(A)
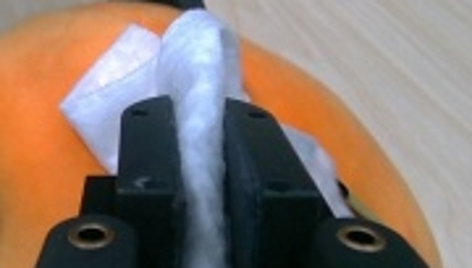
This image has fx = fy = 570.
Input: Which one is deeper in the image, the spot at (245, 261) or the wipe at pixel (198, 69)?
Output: the wipe at pixel (198, 69)
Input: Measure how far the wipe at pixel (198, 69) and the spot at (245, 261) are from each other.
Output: 4.2cm
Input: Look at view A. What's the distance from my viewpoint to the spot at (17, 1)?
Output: 28.3cm
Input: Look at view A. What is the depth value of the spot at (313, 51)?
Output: 28.8cm
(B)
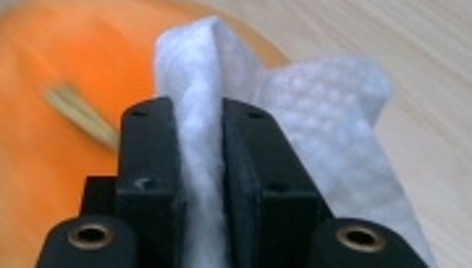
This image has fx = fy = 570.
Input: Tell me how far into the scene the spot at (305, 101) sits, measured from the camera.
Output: 13.7cm
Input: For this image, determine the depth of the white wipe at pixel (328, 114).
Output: 13.3cm
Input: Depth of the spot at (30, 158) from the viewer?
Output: 12.1cm
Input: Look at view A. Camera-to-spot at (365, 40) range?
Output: 29.7cm
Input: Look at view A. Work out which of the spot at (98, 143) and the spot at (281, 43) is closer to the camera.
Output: the spot at (98, 143)
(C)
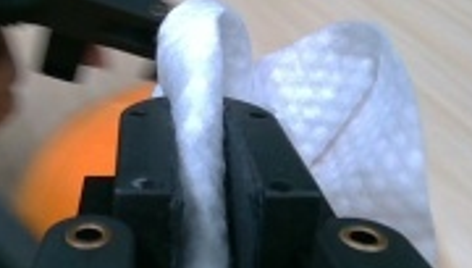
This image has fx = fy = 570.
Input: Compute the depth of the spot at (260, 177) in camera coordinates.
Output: 7.7cm
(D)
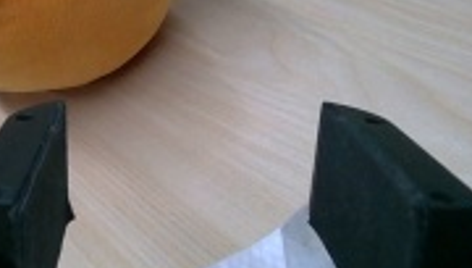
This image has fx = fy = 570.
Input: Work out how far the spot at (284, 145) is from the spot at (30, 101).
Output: 12.9cm
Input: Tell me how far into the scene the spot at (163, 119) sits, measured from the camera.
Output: 23.8cm
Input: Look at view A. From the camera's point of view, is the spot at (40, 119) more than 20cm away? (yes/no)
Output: no
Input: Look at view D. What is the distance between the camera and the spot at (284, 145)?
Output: 21.7cm
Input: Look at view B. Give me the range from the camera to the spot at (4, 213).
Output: 12.4cm
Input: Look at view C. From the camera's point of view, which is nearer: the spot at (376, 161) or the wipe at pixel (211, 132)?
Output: the wipe at pixel (211, 132)
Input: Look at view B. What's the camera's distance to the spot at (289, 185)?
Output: 7.5cm
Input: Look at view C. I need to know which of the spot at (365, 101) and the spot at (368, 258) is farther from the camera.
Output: the spot at (365, 101)
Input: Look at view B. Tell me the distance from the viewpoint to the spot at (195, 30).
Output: 12.3cm
